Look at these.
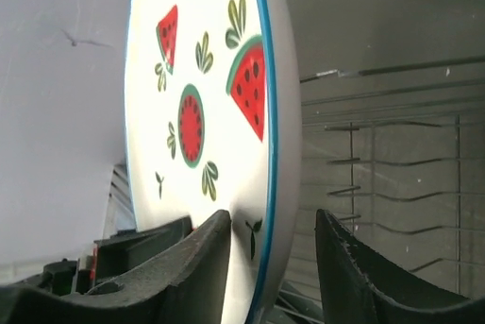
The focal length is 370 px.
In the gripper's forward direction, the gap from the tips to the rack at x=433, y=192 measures 129 millimeters.
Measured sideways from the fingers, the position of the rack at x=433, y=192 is 151 millimeters to the right.
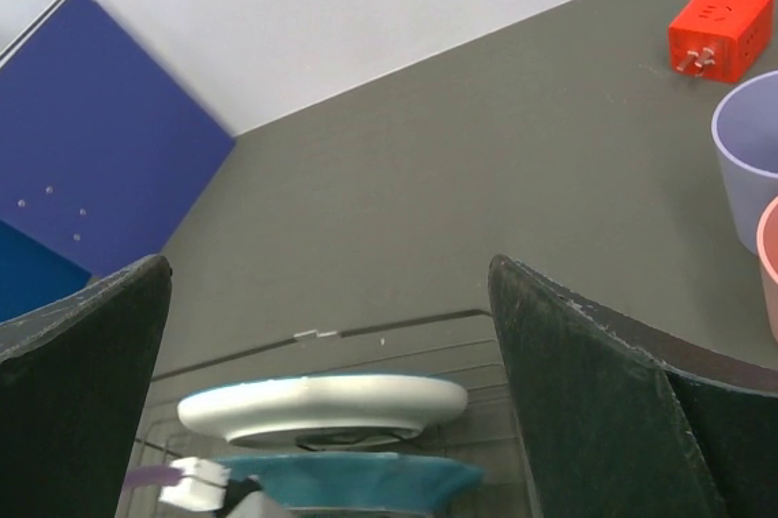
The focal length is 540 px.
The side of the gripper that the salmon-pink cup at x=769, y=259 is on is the right.
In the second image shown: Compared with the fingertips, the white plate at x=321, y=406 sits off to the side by 7 millimeters to the left.
